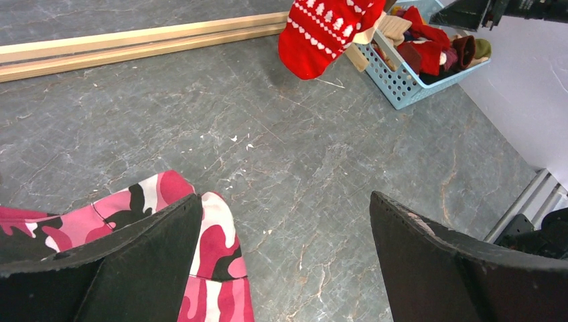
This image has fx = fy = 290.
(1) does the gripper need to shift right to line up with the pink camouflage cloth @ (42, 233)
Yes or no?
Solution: No
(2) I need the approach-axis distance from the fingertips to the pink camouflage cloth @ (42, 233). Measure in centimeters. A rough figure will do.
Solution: 4cm
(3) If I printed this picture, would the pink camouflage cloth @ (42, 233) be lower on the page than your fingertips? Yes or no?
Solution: Yes
